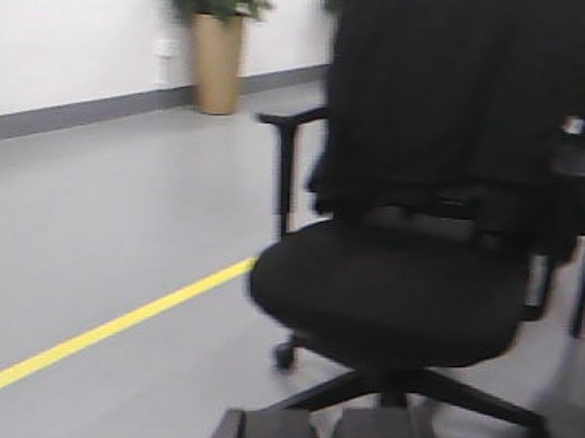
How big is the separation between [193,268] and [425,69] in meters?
1.345

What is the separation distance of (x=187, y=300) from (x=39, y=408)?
2.206 feet

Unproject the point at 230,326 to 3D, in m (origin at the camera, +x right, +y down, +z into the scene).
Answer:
(-0.173, 0.302, 2.208)

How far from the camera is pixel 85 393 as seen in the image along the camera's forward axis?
188.6cm

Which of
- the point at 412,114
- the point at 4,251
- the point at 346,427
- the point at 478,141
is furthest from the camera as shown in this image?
the point at 4,251

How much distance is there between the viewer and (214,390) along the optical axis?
6.290 ft

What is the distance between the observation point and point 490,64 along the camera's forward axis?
55.32 inches

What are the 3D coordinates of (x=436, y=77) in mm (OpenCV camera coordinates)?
(266, -262, 1472)

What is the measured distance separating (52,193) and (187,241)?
2.112 feet

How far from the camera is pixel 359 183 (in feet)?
5.474

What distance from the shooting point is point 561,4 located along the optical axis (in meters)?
1.366

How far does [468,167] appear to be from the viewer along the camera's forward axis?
1.469m

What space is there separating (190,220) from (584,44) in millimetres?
1981

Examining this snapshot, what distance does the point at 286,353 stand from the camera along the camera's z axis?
1.859 metres

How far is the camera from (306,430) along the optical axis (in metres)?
0.113

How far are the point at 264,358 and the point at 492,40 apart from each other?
1006 millimetres

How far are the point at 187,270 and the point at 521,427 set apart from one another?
1.266m

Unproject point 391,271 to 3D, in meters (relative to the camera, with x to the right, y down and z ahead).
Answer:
(0.171, 0.093, 1.369)

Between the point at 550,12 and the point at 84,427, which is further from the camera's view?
the point at 84,427

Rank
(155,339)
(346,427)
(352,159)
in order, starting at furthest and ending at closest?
(155,339) → (352,159) → (346,427)

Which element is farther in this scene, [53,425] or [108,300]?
[108,300]

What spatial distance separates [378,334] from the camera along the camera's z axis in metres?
1.247
